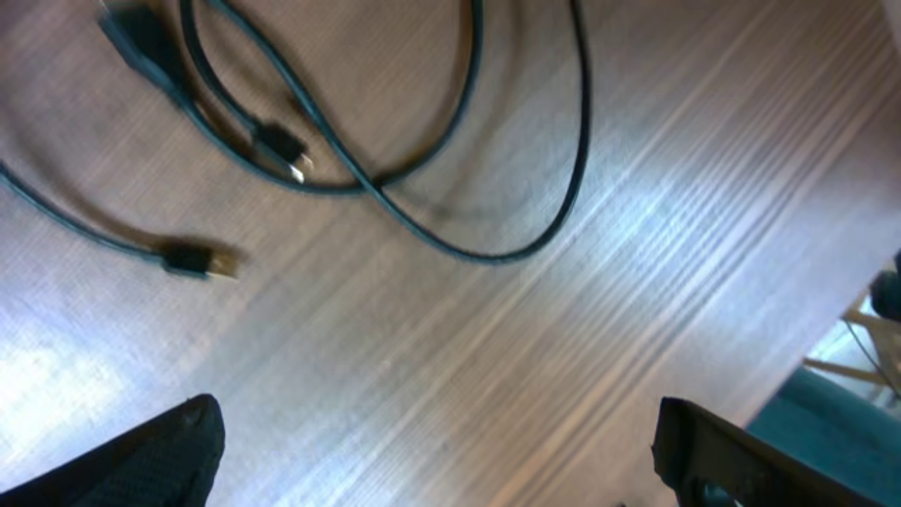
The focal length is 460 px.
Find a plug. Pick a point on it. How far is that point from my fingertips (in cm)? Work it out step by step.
Where the fingertips would meet: pixel (444, 420), depth ~ 9.5 cm
Plug: pixel (130, 21), depth ~ 18.3 cm
Ahead = object depth - fingertip depth = 18.3 - 9.5 = 8.8 cm
Right of the fingertips ~ -12.8 cm
Down from the fingertips ~ -12.9 cm
Straight-line distance = sqrt(ahead**2 + right**2 + down**2) = sqrt(8.8**2 + (-12.8)**2 + (-12.9)**2) = 20.2 cm
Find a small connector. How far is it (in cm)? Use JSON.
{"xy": [194, 261], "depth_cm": 22.1}
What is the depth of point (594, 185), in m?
0.29
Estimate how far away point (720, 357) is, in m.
0.37
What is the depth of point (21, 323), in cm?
20.8
